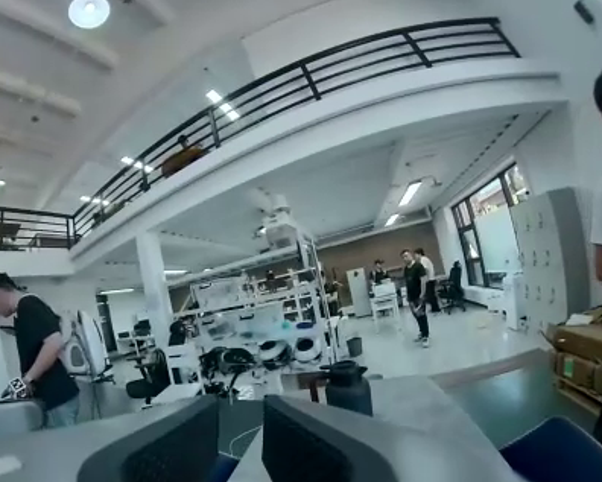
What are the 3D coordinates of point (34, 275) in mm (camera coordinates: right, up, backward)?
(-4723, -389, -2402)

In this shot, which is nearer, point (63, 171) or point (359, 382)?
point (359, 382)

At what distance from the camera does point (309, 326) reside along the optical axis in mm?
2272

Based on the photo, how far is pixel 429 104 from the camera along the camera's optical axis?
195.4 cm

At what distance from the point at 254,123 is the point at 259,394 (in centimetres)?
316.7

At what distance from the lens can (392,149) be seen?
2.94m

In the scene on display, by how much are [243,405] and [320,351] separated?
1.05 metres

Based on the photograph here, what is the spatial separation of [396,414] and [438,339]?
365.2 centimetres

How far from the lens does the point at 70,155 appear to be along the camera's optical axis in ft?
11.92

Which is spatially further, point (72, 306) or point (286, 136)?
point (72, 306)

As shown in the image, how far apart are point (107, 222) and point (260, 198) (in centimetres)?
239.3

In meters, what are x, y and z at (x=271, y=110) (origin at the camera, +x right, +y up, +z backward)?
(-0.291, 1.550, -2.617)

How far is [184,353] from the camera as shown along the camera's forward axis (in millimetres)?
1881

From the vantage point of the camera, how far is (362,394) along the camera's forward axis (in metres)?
0.57

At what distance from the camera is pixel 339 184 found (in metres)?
3.72

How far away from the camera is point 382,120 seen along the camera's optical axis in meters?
2.04

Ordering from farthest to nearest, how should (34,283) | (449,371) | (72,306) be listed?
1. (72,306)
2. (34,283)
3. (449,371)

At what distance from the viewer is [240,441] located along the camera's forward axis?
54.55 inches

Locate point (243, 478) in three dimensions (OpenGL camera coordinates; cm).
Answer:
(-11.4, -61.0, -39.4)

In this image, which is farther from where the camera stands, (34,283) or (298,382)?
(34,283)

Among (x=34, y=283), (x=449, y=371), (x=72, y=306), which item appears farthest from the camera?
(x=72, y=306)

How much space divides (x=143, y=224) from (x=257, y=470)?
3.12m

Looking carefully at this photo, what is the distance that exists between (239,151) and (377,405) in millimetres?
2337
